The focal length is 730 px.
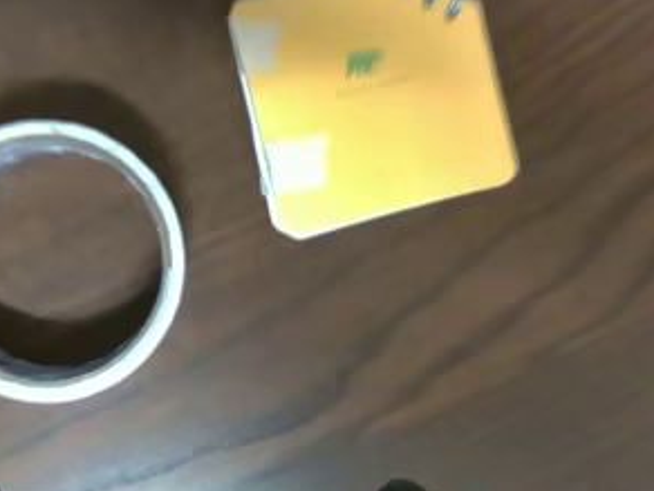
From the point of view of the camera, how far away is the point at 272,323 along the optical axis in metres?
0.258

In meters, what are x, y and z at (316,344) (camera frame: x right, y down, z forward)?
(-0.004, 0.035, 0.262)

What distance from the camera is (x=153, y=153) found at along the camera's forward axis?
0.817 feet

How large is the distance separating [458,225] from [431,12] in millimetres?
73

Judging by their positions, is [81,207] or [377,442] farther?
[377,442]

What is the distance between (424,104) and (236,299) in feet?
0.297

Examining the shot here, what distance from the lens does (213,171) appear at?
25.3 cm

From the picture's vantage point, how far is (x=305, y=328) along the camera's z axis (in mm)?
261

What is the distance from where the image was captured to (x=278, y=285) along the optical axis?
25.9 centimetres

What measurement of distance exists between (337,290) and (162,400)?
73 mm

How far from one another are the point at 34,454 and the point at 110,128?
0.119m

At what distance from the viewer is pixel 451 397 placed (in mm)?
271

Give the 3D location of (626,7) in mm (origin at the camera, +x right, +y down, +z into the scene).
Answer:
(101, -82, 280)

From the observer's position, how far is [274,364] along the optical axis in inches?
10.19

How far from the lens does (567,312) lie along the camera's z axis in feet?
0.914

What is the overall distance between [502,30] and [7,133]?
173 millimetres

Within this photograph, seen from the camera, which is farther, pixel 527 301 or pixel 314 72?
pixel 527 301

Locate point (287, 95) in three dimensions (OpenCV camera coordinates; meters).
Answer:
(-0.014, -0.049, 0.240)

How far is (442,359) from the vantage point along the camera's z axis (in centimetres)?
27.0

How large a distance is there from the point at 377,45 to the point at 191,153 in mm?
71
